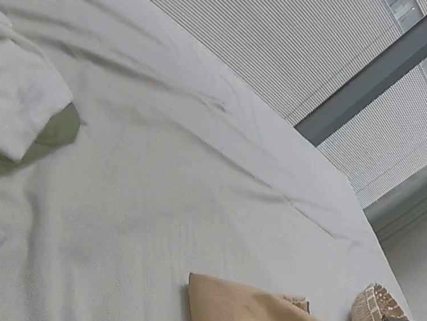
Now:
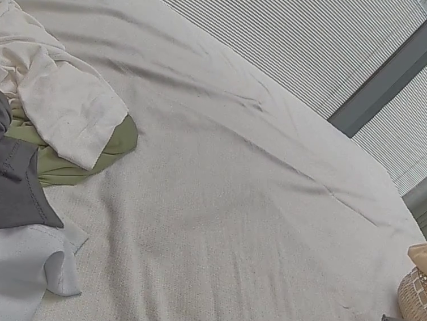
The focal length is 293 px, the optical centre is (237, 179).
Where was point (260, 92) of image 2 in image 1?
[225, 92]
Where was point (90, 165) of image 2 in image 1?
[18, 156]
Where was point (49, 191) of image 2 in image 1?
out of view
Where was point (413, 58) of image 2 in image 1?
[385, 74]
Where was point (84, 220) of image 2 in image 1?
[3, 217]
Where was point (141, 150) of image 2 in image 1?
[81, 142]
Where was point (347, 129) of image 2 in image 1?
[312, 138]
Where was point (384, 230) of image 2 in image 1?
[341, 243]
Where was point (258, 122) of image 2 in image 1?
[218, 123]
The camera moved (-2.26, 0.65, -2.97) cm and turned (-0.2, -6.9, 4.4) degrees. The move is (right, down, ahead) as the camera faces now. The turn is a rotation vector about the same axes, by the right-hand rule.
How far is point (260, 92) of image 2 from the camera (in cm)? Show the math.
Match in image 1: (225, 92)
Lens distortion: small
Without the rotation = (225, 92) rotated by (0.2, 6.9, -4.4) degrees = (254, 91)
Disparity in x = 254 - 260 = -6 px, too small to triangulate
Depth: about 89.9 cm
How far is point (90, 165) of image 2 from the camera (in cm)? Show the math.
Match in image 1: (18, 156)
Lens distortion: too large to triangulate
Depth: about 28.9 cm
